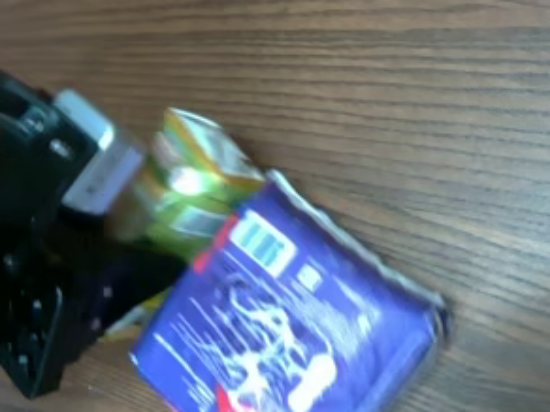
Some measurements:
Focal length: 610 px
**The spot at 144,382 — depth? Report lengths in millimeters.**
394 millimeters

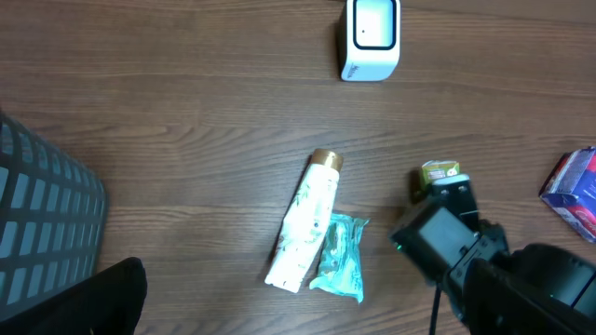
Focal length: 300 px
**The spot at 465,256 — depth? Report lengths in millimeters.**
268 millimeters

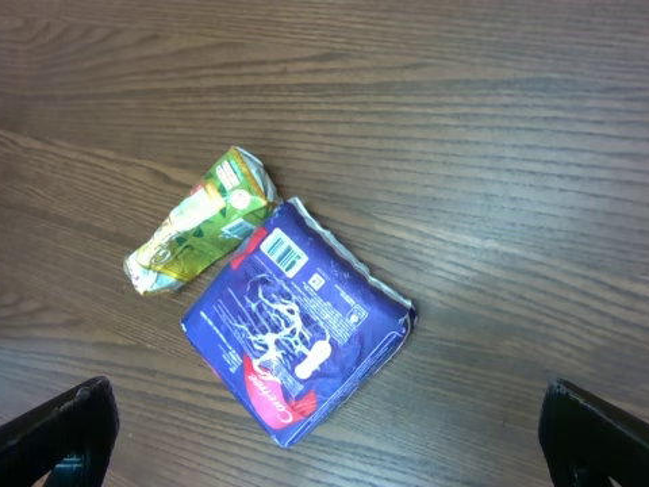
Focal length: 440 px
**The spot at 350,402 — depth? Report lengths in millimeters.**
337 millimeters

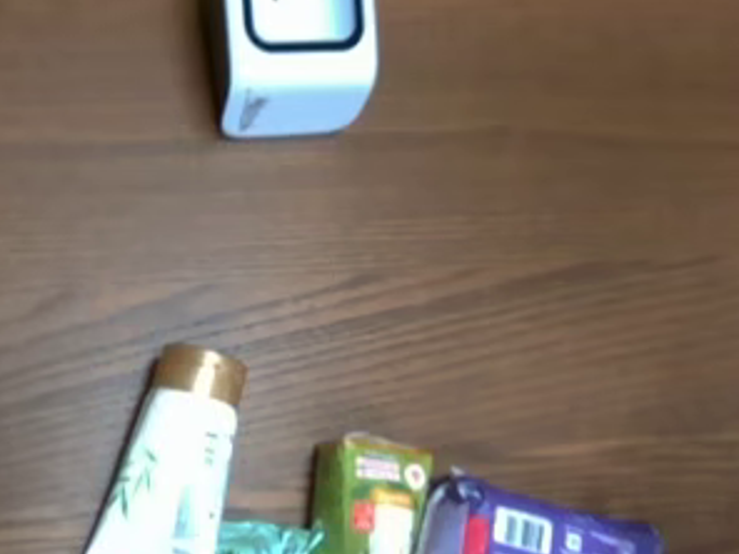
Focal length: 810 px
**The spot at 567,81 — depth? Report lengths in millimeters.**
622 millimeters

